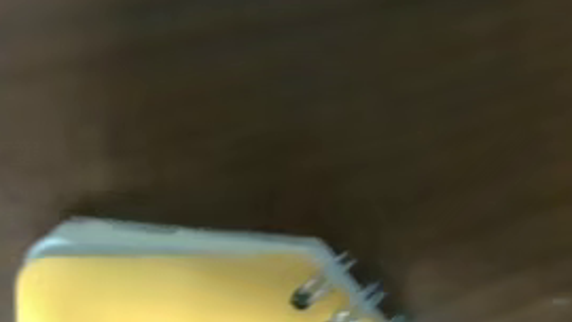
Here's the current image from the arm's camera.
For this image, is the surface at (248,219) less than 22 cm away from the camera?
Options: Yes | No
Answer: Yes
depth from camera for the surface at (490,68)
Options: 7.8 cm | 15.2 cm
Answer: 15.2 cm
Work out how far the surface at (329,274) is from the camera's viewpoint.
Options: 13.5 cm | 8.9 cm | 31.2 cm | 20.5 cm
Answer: 13.5 cm
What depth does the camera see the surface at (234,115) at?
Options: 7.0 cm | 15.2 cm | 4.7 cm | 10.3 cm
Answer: 15.2 cm
